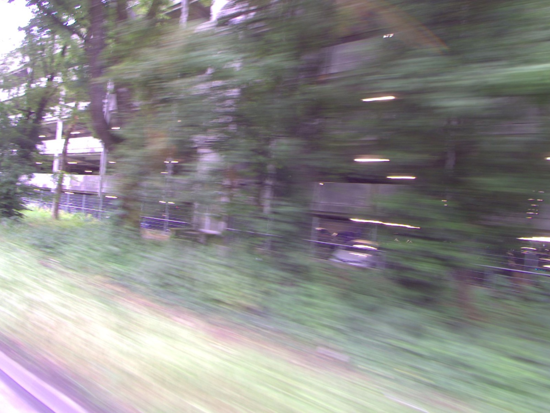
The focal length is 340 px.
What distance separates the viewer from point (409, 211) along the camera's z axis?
448 cm

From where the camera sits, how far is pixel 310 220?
5.30m

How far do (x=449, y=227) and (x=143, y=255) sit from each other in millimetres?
4932

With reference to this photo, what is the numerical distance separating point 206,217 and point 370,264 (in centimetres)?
959

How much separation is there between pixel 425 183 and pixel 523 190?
1.05 m

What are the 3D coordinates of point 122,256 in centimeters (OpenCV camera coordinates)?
(-283, 89, 627)

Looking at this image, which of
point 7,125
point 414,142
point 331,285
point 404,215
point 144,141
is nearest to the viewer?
point 414,142

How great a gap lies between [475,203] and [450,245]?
1.98 ft

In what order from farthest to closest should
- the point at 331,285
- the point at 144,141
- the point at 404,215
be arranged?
the point at 331,285, the point at 144,141, the point at 404,215

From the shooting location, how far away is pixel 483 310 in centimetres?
746

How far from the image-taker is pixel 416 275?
439 centimetres

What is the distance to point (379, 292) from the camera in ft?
30.4

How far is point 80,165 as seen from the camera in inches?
1426

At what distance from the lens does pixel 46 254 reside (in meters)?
6.52

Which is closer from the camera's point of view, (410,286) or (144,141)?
(410,286)

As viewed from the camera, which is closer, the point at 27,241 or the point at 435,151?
the point at 435,151

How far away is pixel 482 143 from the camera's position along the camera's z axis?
385cm

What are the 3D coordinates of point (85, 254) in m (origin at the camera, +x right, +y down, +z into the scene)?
(-3.30, 0.80, 5.90)

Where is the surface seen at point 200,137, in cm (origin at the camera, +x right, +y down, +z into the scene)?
(-109, -97, 500)

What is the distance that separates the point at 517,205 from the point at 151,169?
5428mm

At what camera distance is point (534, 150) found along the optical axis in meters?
3.96

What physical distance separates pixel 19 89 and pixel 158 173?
39.4ft

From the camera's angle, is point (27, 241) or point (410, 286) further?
point (27, 241)
